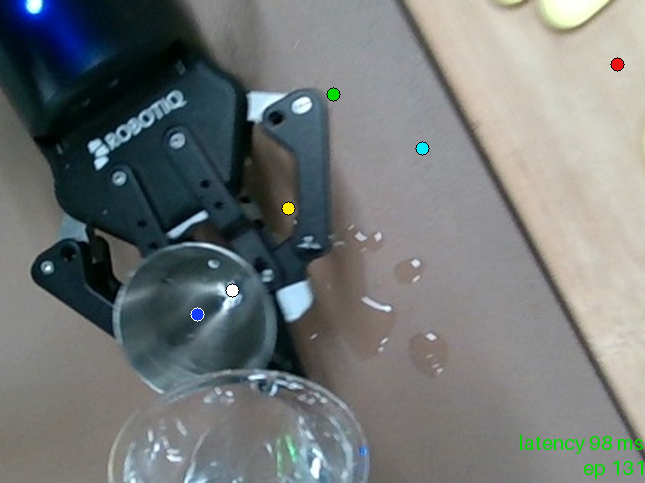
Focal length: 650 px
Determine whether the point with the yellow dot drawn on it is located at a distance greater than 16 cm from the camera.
yes
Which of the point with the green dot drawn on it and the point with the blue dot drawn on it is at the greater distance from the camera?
The point with the green dot drawn on it is the more distant one.
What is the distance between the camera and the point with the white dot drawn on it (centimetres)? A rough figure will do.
Its depth is about 20 cm.
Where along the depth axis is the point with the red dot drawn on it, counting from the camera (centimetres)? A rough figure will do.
I'd estimate 28 cm.
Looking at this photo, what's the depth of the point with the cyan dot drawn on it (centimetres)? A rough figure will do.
31 cm.
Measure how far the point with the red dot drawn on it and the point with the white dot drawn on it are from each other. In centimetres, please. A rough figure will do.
Estimated: 19 cm.
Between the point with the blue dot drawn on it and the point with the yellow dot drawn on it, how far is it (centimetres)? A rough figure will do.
Around 13 cm.
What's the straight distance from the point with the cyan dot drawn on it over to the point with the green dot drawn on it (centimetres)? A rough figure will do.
I get 5 cm.
